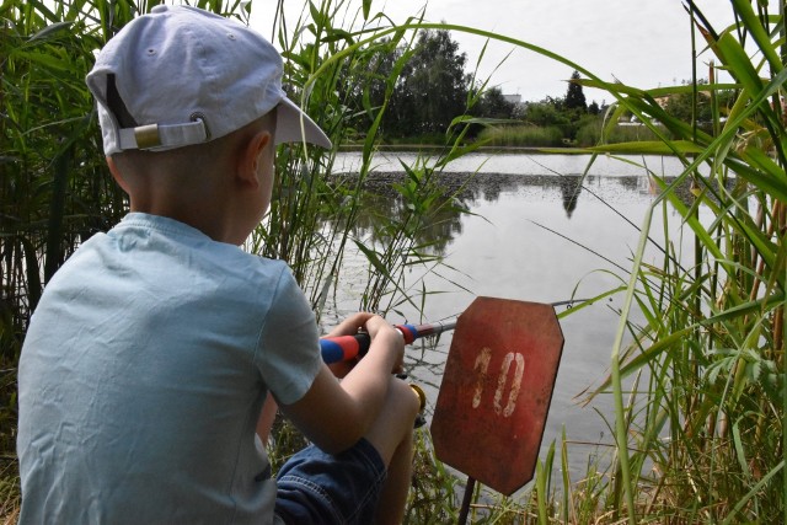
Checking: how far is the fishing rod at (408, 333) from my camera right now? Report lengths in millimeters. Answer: 1873
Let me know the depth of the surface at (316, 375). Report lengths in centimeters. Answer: 149.3
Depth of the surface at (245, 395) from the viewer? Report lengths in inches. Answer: 57.1
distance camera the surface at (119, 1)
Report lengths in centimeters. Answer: 218.3
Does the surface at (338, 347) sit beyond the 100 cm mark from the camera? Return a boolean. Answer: True
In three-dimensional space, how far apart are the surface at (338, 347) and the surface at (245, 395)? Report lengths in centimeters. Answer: 29.2
